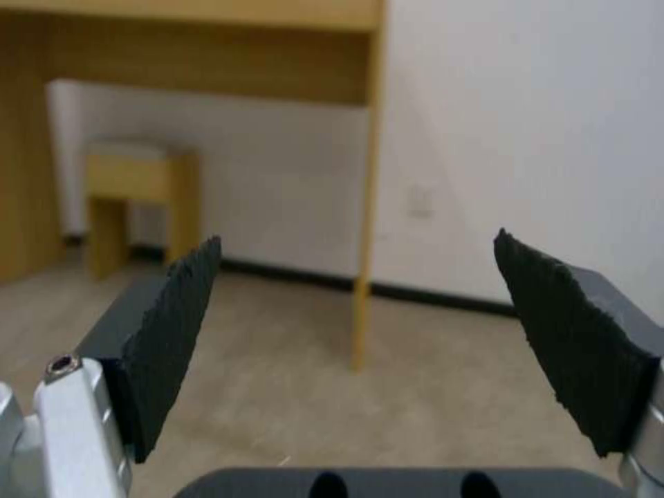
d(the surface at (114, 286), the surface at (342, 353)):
0.91 m
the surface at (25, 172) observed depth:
1.25 m
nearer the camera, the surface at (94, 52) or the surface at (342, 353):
the surface at (342, 353)
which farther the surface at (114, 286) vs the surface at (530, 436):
the surface at (114, 286)
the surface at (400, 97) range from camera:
1.21 m
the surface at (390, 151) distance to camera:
1.25 m
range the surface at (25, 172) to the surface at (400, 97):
1.41 m
